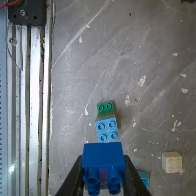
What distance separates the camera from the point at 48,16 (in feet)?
0.76

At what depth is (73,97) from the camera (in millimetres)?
242

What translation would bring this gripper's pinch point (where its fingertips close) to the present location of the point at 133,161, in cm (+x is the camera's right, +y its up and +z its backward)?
(7.6, -8.1, -14.8)

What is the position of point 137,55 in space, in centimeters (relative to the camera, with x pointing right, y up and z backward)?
(8.3, 8.3, -22.5)

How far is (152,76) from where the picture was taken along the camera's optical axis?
226mm

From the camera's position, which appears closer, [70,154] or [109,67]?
[109,67]

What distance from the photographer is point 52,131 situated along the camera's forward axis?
0.25 meters

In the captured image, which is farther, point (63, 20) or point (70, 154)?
point (70, 154)

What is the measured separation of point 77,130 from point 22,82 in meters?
0.16

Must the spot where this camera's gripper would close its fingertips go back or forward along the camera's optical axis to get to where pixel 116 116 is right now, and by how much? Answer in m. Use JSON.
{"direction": "forward", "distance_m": 0.143}

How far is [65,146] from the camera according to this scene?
0.828ft

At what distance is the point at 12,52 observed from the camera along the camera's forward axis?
242 mm

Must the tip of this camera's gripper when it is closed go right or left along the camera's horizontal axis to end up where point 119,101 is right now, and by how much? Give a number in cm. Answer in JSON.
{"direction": "right", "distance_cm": 4.4}

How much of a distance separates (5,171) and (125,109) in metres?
0.31

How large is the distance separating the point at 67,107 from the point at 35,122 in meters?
0.08

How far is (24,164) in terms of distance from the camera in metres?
0.26

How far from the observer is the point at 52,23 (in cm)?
23.2

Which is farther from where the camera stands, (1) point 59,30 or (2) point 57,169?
(2) point 57,169

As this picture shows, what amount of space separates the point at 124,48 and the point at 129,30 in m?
0.04

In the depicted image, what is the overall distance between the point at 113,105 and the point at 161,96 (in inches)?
4.00

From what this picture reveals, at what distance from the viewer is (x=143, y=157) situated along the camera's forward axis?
0.24 metres

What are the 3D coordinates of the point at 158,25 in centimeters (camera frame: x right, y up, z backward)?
(12.2, 13.6, -21.8)

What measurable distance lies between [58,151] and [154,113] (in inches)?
8.94

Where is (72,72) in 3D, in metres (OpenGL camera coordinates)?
(-0.053, 0.051, -0.238)

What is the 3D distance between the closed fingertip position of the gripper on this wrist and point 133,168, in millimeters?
29
